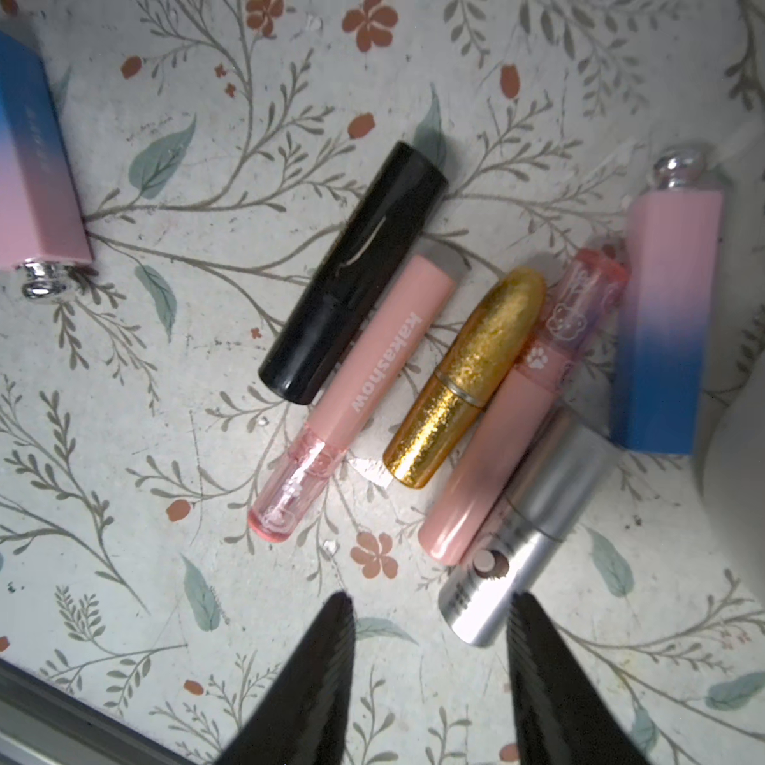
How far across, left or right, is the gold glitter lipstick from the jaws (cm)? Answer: 1.2 cm right
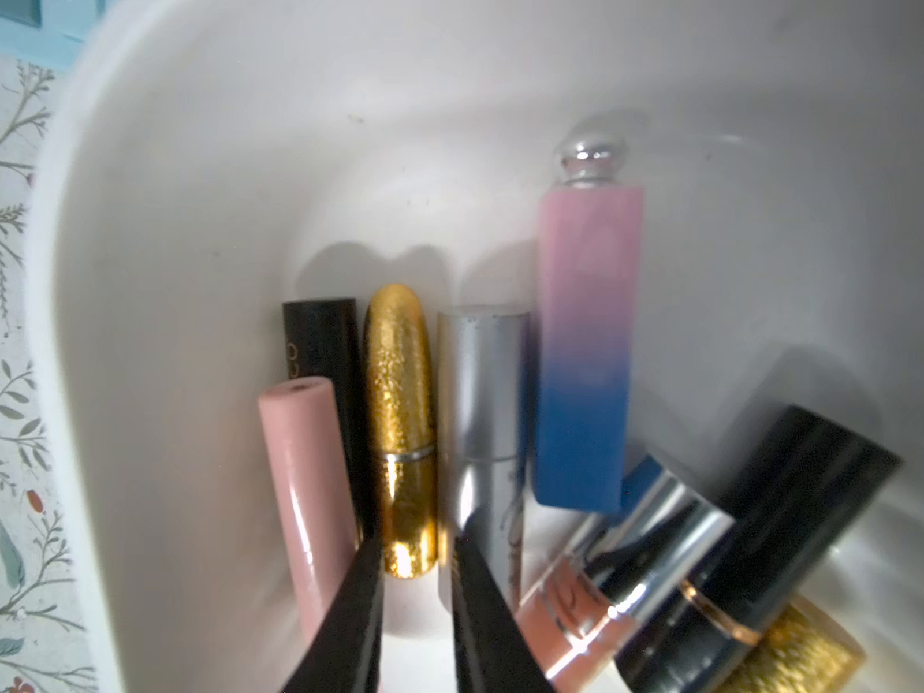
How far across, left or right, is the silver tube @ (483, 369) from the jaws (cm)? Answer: 1.3 cm right
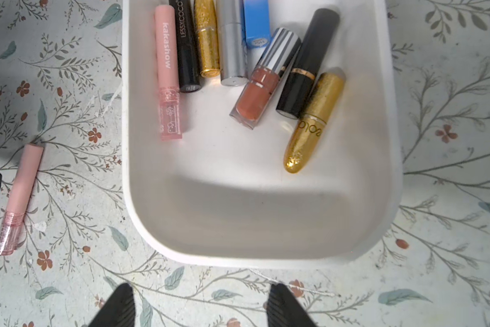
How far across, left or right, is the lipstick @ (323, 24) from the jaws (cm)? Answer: 8.8 cm right
